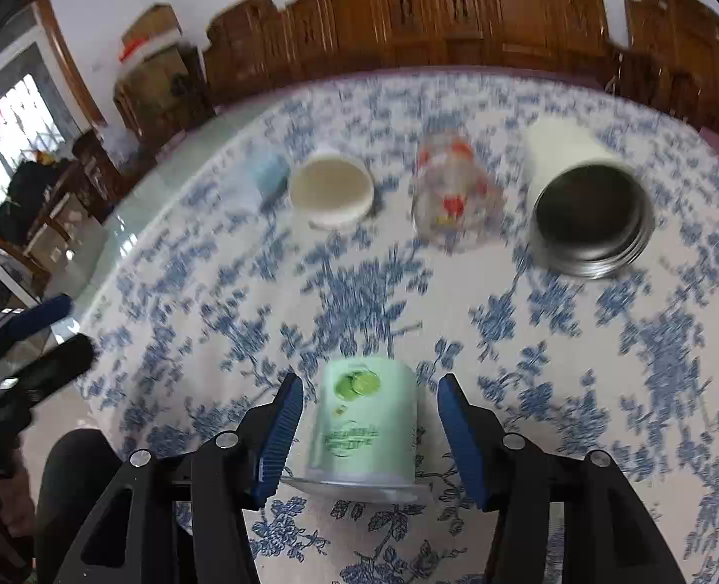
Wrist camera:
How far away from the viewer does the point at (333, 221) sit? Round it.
11 inches
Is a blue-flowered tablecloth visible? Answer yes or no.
Yes
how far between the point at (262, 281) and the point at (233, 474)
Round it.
8 inches
